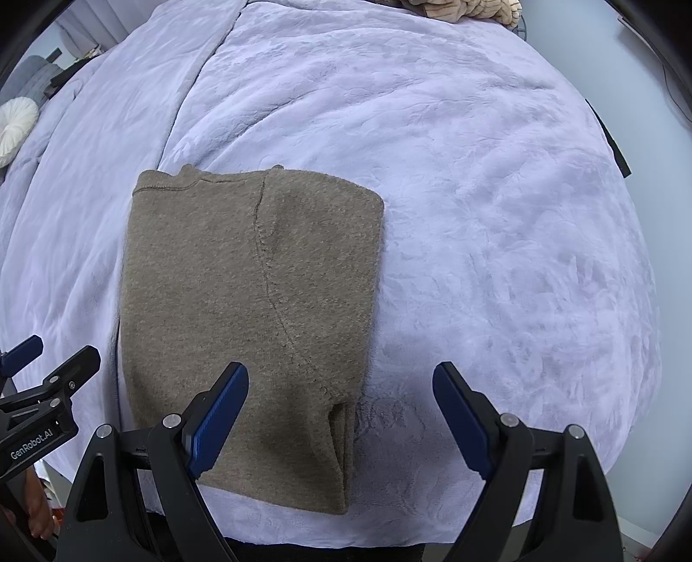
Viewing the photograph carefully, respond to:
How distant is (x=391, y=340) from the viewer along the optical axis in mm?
201

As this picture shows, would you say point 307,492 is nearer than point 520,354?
Yes

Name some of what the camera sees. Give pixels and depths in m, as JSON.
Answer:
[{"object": "brown knitted sweater", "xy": [251, 311], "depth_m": 0.177}, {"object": "lilac plush blanket", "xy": [498, 216], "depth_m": 0.213}]

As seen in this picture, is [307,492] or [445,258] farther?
[445,258]

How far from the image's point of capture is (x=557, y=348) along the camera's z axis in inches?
6.95

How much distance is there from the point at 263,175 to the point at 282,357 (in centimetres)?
14.9

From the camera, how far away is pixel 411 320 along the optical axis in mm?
202

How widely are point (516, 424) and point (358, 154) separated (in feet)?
0.821

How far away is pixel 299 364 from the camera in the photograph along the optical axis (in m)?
0.169

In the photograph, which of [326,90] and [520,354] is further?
[326,90]

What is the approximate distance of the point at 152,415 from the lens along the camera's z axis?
0.543 ft

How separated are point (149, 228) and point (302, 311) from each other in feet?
0.531

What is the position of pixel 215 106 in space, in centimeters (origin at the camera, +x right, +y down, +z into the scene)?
(-16.2, -24.7, 25.6)

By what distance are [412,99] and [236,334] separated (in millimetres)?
303

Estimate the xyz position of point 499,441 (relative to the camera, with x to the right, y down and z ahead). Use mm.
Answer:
(49, 44, 62)

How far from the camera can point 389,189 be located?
226 mm

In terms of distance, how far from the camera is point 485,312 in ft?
0.649

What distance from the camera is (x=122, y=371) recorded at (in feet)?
0.690
